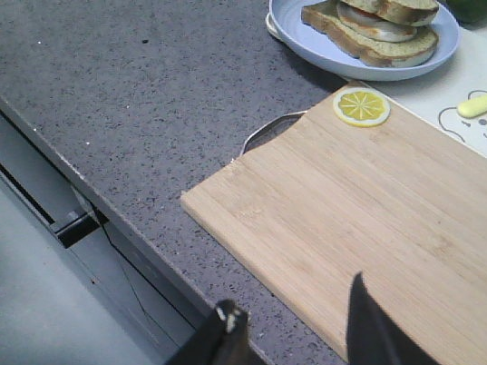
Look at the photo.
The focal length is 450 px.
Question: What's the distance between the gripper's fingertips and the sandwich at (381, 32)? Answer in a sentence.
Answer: From the fingertips, the distance to the sandwich at (381, 32) comes to 0.448 m.

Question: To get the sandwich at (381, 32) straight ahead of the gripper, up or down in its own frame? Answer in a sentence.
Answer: To aim directly at the sandwich at (381, 32), the end effector must shift, in its own frame, up.

